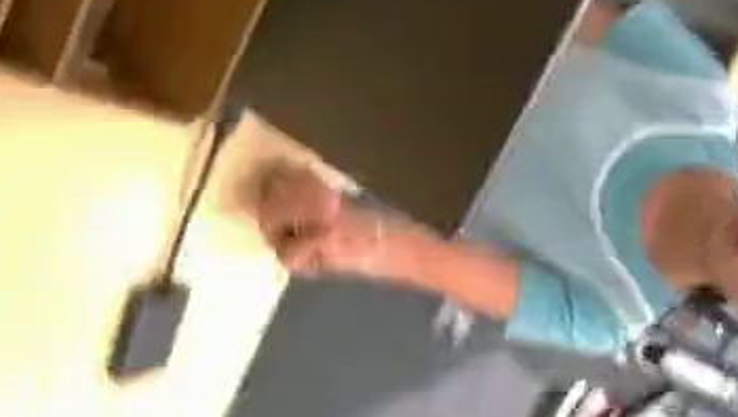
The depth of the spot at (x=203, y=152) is 0.65m.
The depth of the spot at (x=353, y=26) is 0.47m.
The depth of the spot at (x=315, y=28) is 0.49m.
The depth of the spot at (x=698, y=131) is 0.96m.
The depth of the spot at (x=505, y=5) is 0.41m.
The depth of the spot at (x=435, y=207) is 0.42m.
